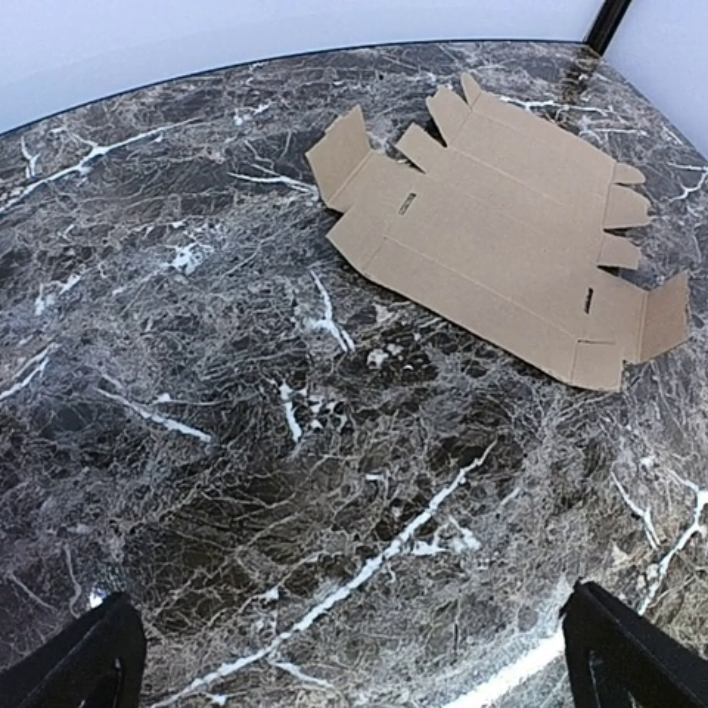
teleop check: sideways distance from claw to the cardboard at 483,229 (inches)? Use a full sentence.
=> The sideways correction needed to align the end effector with the cardboard at 483,229 is 4 inches right.
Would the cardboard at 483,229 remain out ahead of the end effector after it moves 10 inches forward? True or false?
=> True
